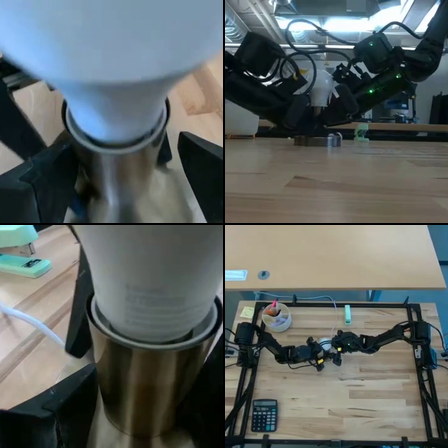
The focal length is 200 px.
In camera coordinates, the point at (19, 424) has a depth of 43 mm.
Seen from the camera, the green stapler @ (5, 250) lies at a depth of 248 mm.
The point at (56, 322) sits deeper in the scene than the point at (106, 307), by 128 mm.
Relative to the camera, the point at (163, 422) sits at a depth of 94 mm.
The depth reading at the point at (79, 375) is 89 mm.
